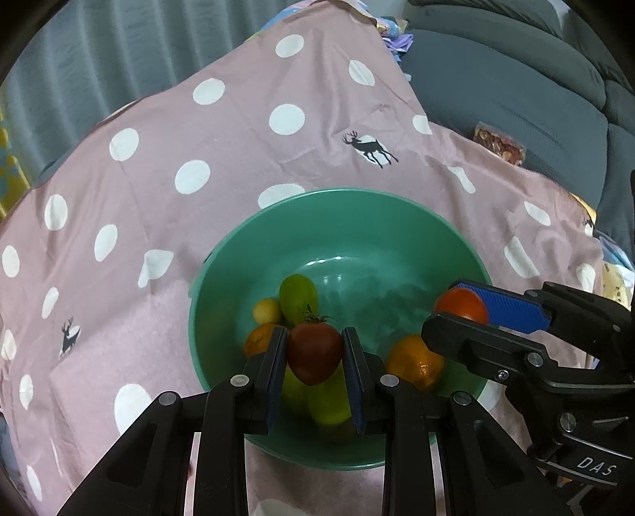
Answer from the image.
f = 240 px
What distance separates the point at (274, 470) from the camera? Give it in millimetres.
121 mm
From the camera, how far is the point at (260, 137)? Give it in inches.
15.2 in
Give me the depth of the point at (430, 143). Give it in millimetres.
423 mm
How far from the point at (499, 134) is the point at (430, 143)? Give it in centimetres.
16.3 cm
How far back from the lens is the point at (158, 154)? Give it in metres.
0.347 m
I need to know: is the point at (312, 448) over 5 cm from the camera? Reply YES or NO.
YES
